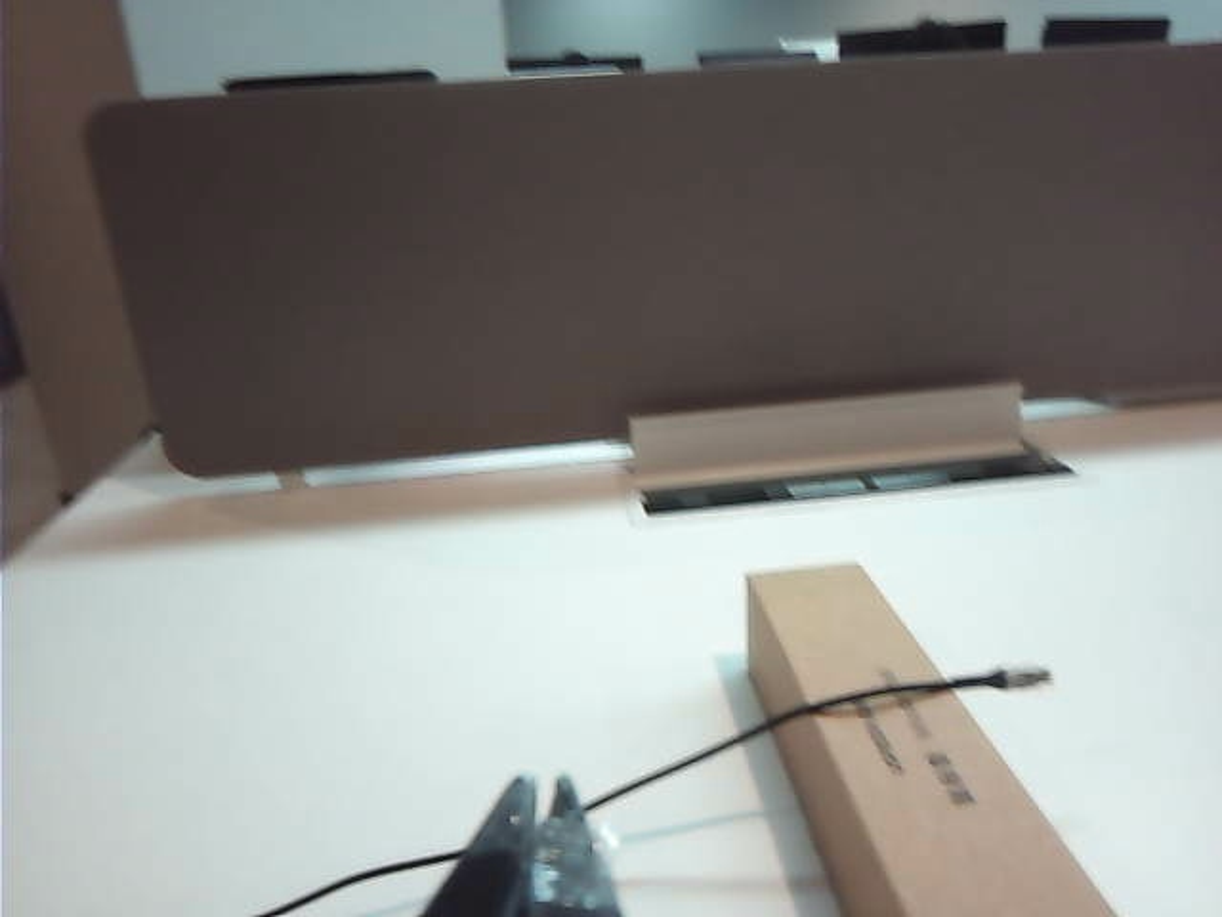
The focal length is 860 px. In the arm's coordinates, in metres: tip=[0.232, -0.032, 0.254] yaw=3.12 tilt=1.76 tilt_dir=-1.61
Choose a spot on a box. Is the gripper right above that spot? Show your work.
Box: at (919, 784)
Going straight down, the gripper lands: below the image
Gap right in the image ≈ 0.106 m
Gap up in the image ≈ 0.199 m
Image right, in the arm's axes = (cos(yaw), sin(yaw)) = (cos(3.12), sin(3.12)) = (-1.000, 0.022)
Image up, in the arm's axes = (-sin(yaw), cos(yaw)) = (-0.022, -1.000)
Move = gap right * image right + gap up * image up = 0.106 * (-1.000, 0.022) + 0.199 * (-0.022, -1.000) = (-0.110, -0.197) m
Goal = tip + move = (0.232, -0.032) + (-0.110, -0.197) = (0.122, -0.229) m
Distance to move = sqrt((-0.110)^2 + (-0.197)^2) = 0.226 m
Lined up (within 0.02 m)? 0.226 >= 0.02, so no
